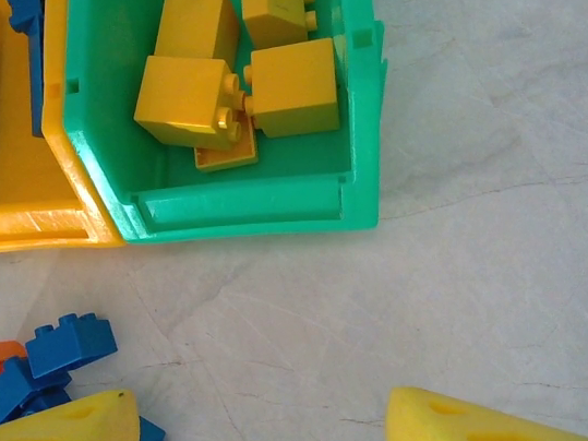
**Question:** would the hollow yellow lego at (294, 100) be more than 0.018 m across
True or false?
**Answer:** True.

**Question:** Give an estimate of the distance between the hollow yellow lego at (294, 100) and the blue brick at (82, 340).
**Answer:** 0.156 m.

